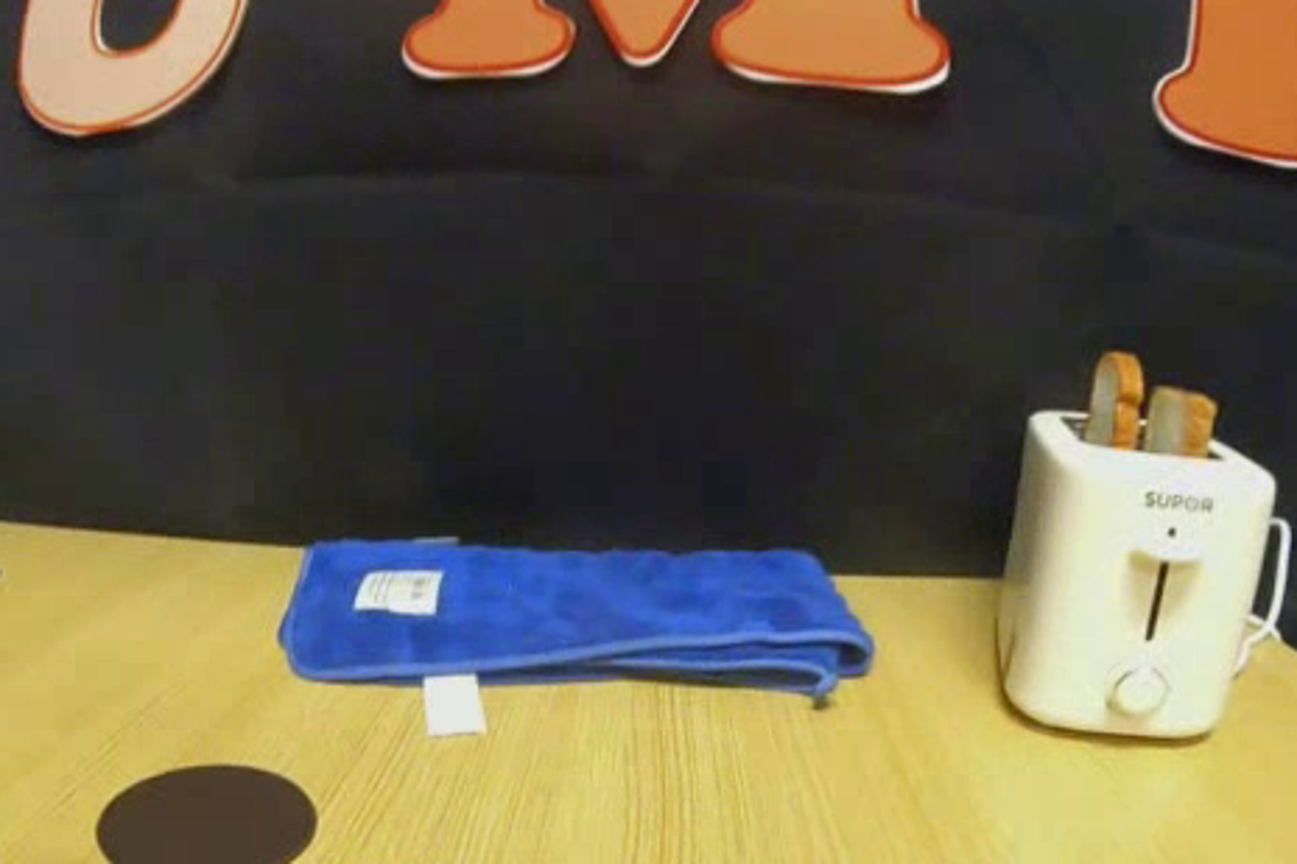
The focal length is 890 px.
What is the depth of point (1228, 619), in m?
0.394
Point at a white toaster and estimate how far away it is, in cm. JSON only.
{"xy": [1136, 627], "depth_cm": 40.9}
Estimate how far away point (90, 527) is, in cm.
69.8
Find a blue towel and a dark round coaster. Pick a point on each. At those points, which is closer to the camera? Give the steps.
Blue towel: at (736, 619), depth ≈ 52.4 cm
Dark round coaster: at (202, 829), depth ≈ 31.8 cm
Compare the depths: 31.8 < 52.4
Answer: dark round coaster
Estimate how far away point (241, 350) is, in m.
0.635
